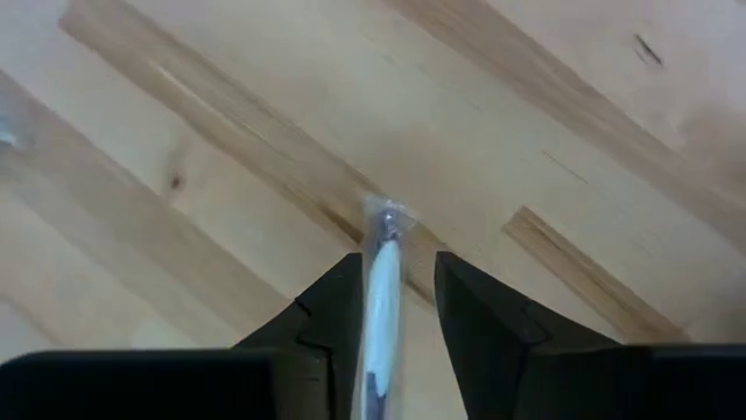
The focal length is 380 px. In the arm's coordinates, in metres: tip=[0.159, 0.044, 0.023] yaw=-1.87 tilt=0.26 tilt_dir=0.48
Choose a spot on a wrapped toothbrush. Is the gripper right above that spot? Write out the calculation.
Wrapped toothbrush: pixel (381, 280)
Spot straight below the gripper: (416, 242)
Error right in the image ≈ -0.011 m
Error up in the image ≈ -0.014 m
Image right, in the arm's axes = (cos(yaw), sin(yaw)) = (cos(-1.87), sin(-1.87)) = (-0.295, -0.956)
Image up, in the arm's axes = (-sin(yaw), cos(yaw)) = (0.956, -0.295)
Move = error right × image right + error up × image up = -0.011 × (-0.295, -0.956) + (-0.014) × (0.956, -0.295) = (-0.010, 0.015) m
Goal = tip + move = (0.159, 0.044) + (-0.010, 0.015) = (0.149, 0.059) m
Length of the move = √((-0.010)² + 0.015²) = 0.018 m
Lined up (within 0.02 m)? 0.018 < 0.02, so yes
